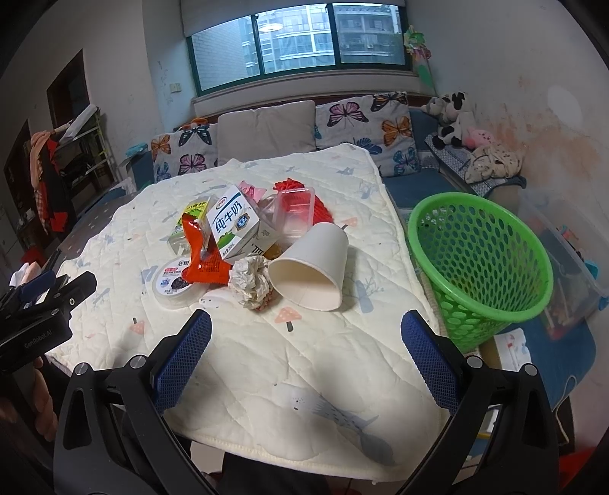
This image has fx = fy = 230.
the spot at pixel (287, 253) camera distance	22.3 cm.
the spot at pixel (285, 259)-the spot at pixel (129, 266) closer to camera	The spot at pixel (285, 259).
the spot at pixel (144, 79) → the spot at pixel (287, 253) length	192.1 cm.
